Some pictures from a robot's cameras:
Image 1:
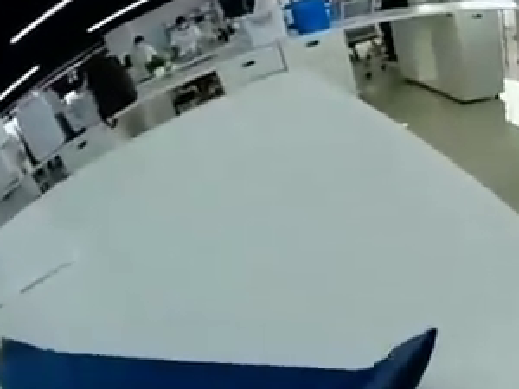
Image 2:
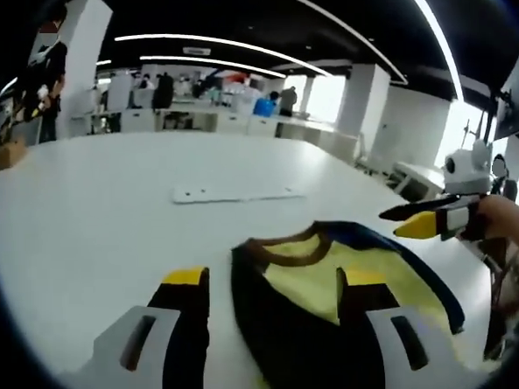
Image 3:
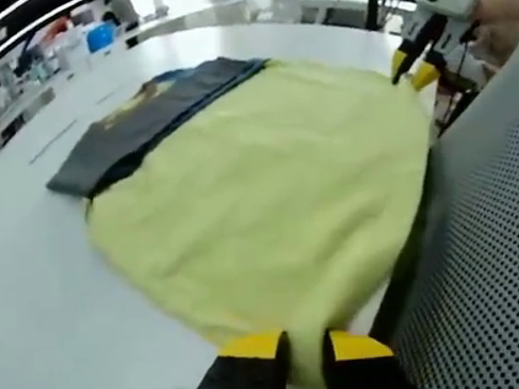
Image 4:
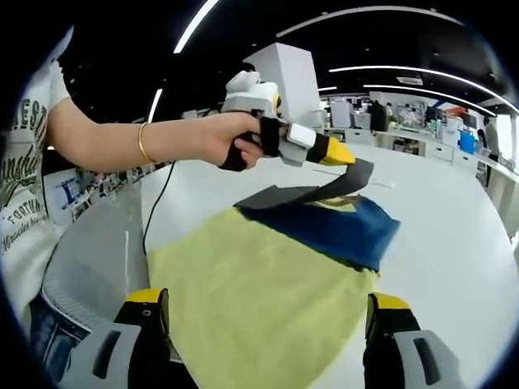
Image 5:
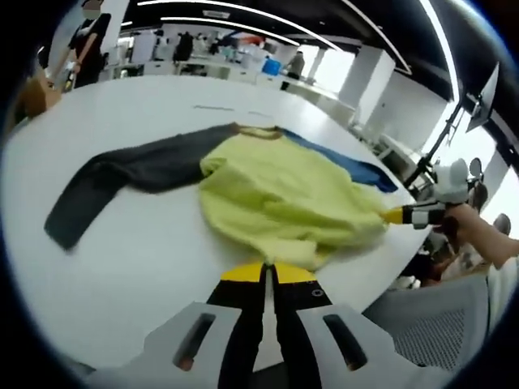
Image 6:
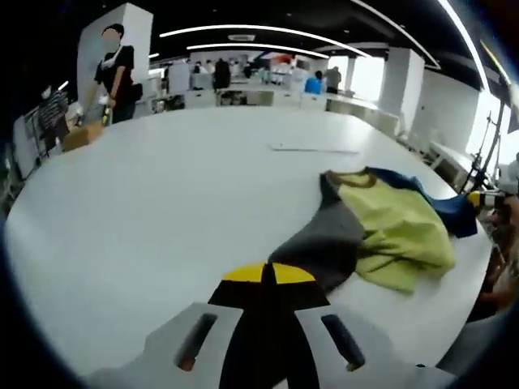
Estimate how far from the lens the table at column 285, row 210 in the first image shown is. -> 0.29 m
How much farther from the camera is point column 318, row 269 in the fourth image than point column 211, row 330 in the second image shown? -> 0.07 m
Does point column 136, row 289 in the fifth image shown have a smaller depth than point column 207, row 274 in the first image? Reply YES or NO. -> YES
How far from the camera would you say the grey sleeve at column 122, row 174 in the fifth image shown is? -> 0.18 m
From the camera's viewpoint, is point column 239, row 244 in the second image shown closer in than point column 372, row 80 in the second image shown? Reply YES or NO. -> YES
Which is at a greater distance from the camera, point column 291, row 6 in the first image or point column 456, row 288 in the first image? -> point column 291, row 6 in the first image
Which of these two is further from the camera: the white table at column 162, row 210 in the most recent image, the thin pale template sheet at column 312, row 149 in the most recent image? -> the thin pale template sheet
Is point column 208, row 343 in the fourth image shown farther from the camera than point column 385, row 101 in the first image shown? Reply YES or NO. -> NO
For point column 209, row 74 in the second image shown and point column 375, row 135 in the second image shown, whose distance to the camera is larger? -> point column 209, row 74 in the second image shown
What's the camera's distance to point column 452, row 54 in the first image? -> 2.32 m
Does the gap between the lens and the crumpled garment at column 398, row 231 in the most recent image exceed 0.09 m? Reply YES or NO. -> YES
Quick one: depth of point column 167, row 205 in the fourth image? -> 0.56 m
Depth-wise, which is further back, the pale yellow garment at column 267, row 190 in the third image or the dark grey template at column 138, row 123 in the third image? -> the dark grey template
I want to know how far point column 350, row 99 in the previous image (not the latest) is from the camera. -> 3.40 m
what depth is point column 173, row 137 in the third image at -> 0.26 m
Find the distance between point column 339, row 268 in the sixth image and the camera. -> 0.17 m
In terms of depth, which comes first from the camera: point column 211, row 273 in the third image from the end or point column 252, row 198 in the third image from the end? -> point column 211, row 273 in the third image from the end
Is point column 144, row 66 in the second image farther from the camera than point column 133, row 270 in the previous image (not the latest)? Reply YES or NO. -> YES
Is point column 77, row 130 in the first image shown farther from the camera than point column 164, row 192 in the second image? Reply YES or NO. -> YES
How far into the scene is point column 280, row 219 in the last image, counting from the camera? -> 0.25 m
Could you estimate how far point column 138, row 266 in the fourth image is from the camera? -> 0.28 m
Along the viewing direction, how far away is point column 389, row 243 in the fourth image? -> 0.22 m
